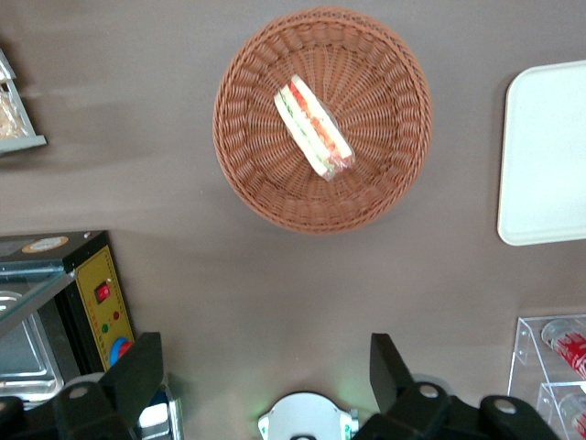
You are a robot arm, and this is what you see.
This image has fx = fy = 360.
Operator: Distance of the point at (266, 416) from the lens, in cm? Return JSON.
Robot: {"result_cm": 69.1}
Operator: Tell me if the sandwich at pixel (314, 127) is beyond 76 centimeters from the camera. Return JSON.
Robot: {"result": false}
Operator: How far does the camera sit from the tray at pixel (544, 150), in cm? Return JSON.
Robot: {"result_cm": 52.7}
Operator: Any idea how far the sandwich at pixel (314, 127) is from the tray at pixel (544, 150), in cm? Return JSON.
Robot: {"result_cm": 36.1}
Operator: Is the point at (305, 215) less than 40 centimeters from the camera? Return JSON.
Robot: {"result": false}
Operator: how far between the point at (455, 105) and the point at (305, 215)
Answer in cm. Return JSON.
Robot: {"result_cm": 27.0}
